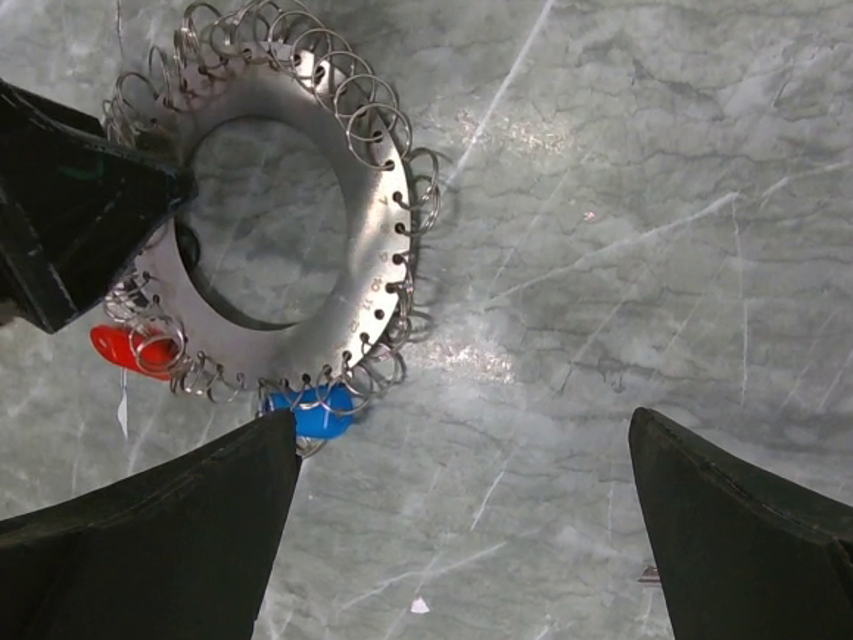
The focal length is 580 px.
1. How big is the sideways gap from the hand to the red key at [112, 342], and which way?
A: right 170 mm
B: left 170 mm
B
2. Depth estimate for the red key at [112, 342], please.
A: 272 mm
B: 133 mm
A
